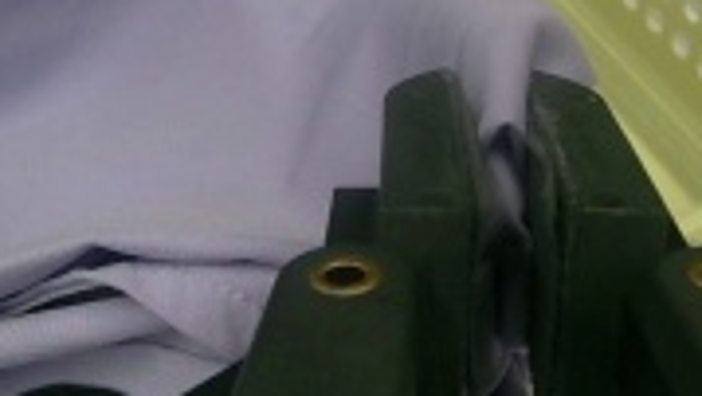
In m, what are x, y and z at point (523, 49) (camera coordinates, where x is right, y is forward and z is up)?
(0.024, 0.113, 0.020)

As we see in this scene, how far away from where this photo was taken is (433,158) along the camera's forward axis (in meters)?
0.09

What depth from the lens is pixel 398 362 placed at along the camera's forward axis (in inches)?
2.49

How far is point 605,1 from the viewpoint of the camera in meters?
0.32

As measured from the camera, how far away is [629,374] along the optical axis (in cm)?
7.7

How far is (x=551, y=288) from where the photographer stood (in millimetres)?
82

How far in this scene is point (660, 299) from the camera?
69 mm

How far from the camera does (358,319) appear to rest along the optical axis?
0.07 meters

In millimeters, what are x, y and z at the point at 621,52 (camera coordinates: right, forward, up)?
(104, 316, 55)

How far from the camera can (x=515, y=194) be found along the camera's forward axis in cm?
9.6

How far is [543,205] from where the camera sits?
0.09 metres
